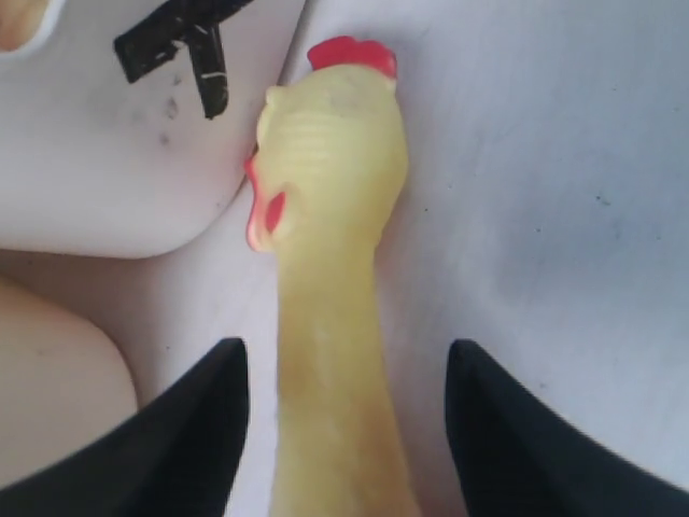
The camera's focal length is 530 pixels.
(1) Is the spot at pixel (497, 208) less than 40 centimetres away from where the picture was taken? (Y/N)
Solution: Y
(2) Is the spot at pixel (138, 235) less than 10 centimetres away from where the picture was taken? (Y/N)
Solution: N
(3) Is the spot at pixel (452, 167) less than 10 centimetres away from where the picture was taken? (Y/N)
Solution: N
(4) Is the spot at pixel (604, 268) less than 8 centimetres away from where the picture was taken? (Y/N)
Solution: N
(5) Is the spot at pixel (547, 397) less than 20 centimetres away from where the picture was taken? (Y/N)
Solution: Y
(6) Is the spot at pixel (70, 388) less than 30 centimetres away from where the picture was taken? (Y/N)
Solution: Y
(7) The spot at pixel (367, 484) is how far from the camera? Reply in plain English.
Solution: Approximately 11.5 centimetres.
